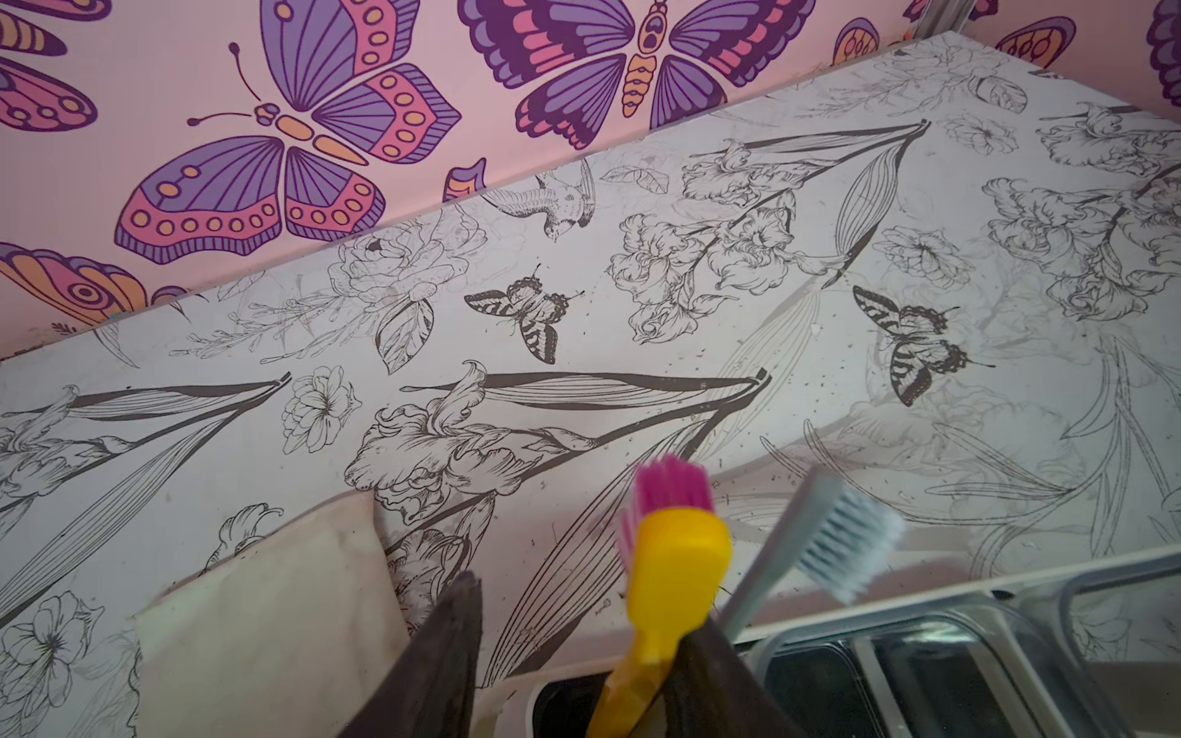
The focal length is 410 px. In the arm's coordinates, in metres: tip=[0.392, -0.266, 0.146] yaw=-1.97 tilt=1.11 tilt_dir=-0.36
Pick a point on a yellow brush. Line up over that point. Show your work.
Yellow brush: at (674, 539)
Going straight down, the gripper lands at: (594, 645)
Gap right in the picture ≈ 0.017 m
Gap up in the picture ≈ -0.002 m
Picture right, in the arm's axes = (cos(yaw), sin(yaw)) = (cos(-1.97), sin(-1.97)) = (-0.389, -0.921)
Picture up, in the arm's axes = (-sin(yaw), cos(yaw)) = (0.921, -0.389)
Move = gap right × picture right + gap up × picture up = 0.017 × (-0.389, -0.921) + (-0.002) × (0.921, -0.389) = (-0.008, -0.015) m
New position = tip + move = (0.392, -0.266) + (-0.008, -0.015) = (0.384, -0.281) m
Distance to move = √((-0.008)² + (-0.015)²) = 0.017 m
Lined up before moving (within 0.02 m)? 0.017 < 0.02, so yes
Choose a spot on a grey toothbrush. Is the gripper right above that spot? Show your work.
Grey toothbrush: at (834, 536)
Going straight down, the gripper lands at: (594, 645)
Gap right in the picture ≈ 0.050 m
Gap up in the picture ≈ 0.005 m
Picture right, in the arm's axes = (cos(yaw), sin(yaw)) = (cos(-1.97), sin(-1.97)) = (-0.389, -0.921)
Picture up, in the arm's axes = (-sin(yaw), cos(yaw)) = (0.921, -0.389)
Move = gap right × picture right + gap up × picture up = 0.050 × (-0.389, -0.921) + 0.005 × (0.921, -0.389) = (-0.015, -0.048) m
New position = tip + move = (0.392, -0.266) + (-0.015, -0.048) = (0.377, -0.314) m
Distance to move = √((-0.015)² + (-0.048)²) = 0.050 m
Lined up (within 0.02 m)? 0.050 ≥ 0.02, so no
